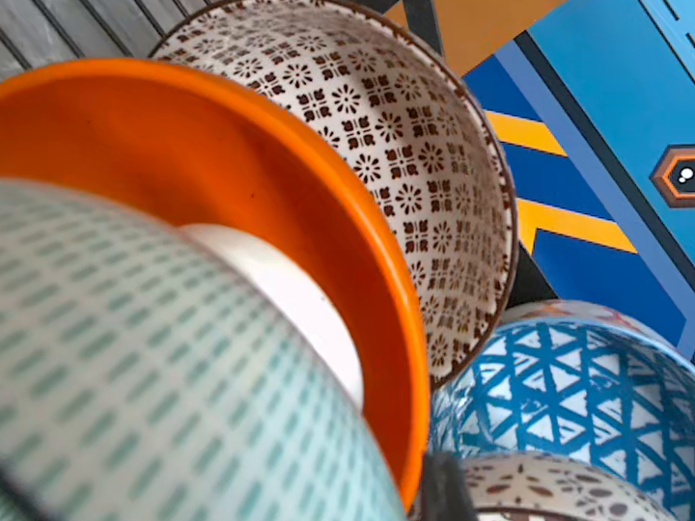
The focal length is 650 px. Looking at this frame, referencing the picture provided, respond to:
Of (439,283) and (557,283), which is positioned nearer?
(439,283)

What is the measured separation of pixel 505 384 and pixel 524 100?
0.679 feet

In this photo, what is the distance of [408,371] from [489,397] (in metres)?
0.155

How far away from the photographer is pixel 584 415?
26.7cm

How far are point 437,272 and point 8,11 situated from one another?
0.165 m

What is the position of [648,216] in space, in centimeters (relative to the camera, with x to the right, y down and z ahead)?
(20.1, -2.8, 42.3)

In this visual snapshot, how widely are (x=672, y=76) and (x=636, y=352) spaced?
0.204 metres

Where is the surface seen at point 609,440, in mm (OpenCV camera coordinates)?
(103, 63, 266)

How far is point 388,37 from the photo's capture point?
16.4cm

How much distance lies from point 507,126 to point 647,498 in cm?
29.2

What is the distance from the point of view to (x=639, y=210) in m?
0.422

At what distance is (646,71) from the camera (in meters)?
0.371

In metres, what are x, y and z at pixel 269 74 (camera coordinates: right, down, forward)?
(-0.022, -0.049, 0.177)

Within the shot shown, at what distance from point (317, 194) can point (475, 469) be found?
84 millimetres

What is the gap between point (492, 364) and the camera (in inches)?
10.27

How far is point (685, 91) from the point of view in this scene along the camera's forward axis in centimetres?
36.9

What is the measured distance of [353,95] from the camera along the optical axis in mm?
177

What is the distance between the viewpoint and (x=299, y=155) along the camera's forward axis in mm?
117

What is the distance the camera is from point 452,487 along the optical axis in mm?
90
